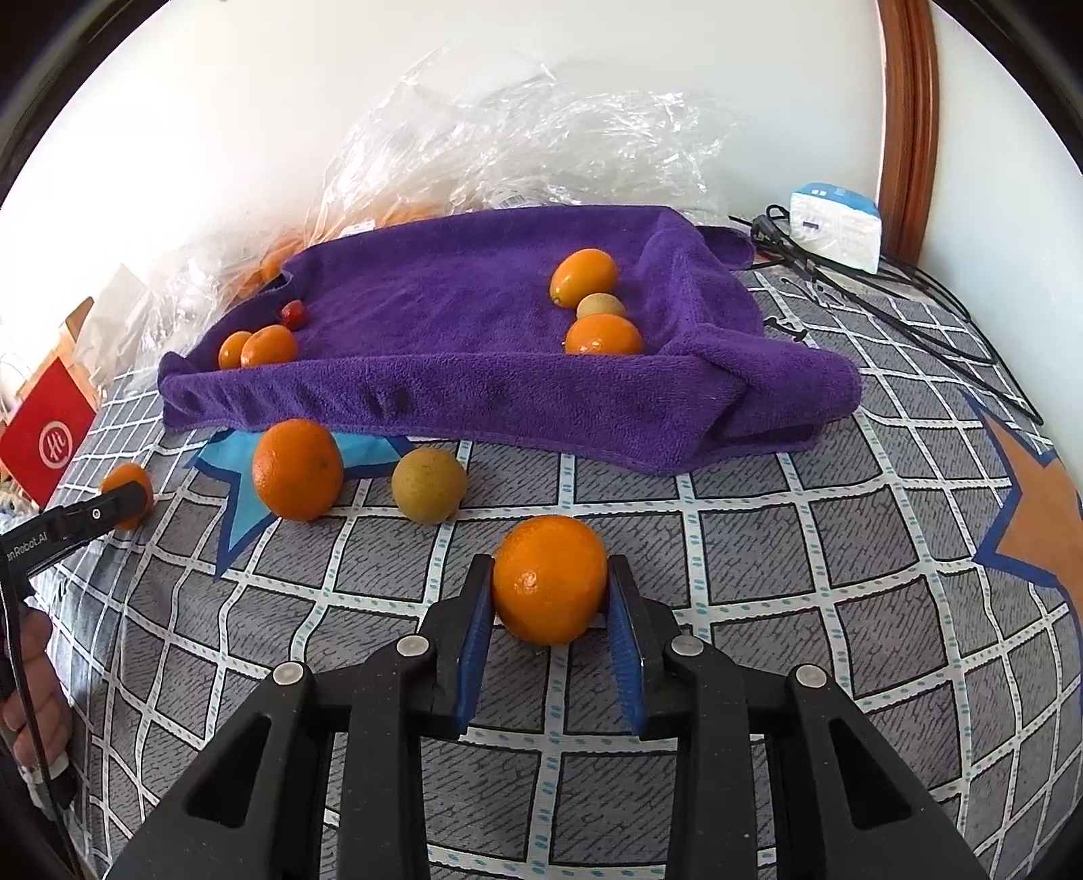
If this photo were rotated 360 degrees, which side would the bed cover @ <832, 557> be on, right or left?
A) right
B) left

A

Which edge of the photo, left or right, is the bed cover @ <832, 557> farther from?
A) right
B) left

B

